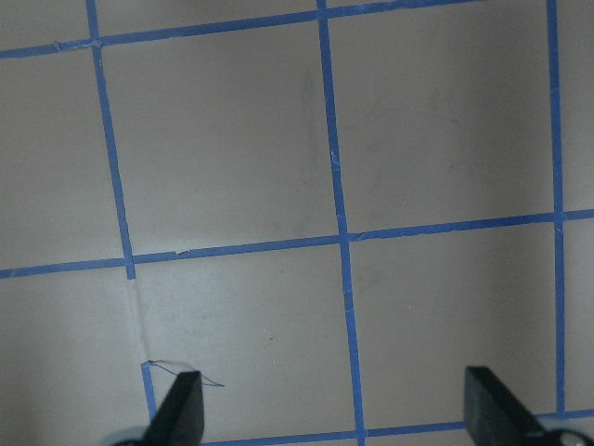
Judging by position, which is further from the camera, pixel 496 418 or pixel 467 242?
pixel 467 242

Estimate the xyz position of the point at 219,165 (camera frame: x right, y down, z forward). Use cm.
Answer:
(-8.7, -6.3, 47.5)

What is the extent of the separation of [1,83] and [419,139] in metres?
0.46

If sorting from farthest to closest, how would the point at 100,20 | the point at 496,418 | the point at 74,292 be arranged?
the point at 74,292 > the point at 100,20 > the point at 496,418

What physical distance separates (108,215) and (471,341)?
440 mm

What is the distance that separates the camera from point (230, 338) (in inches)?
19.87

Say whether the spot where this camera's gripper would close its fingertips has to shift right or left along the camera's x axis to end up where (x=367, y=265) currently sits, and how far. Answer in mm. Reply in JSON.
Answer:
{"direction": "right", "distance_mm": 65}

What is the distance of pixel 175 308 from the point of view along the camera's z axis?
0.50 metres

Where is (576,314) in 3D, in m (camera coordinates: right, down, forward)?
(0.318, 0.105, 0.492)

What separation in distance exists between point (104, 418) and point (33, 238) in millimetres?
232

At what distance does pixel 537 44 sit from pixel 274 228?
340mm

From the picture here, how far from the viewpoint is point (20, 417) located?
526mm

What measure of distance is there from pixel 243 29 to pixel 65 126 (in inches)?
8.72

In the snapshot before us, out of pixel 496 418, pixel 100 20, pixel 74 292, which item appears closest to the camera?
pixel 496 418

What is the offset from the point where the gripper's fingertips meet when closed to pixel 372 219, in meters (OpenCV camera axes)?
(0.070, -0.061, 0.320)

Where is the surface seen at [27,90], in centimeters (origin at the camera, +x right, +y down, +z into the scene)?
(-29.5, -14.4, 46.7)

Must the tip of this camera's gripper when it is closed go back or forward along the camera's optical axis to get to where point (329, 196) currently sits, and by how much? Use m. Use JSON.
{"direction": "forward", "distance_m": 0.318}

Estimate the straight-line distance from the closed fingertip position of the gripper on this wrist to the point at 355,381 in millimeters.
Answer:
376

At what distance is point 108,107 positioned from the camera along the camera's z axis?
0.47 metres

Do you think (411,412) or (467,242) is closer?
(467,242)

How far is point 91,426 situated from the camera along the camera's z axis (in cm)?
52.6

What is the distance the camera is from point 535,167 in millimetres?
468

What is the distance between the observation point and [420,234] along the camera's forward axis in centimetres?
48.2

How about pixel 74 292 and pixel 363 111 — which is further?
pixel 74 292

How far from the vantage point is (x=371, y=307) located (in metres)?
0.50

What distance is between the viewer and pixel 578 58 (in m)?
0.45

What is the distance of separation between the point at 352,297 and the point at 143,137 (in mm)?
293
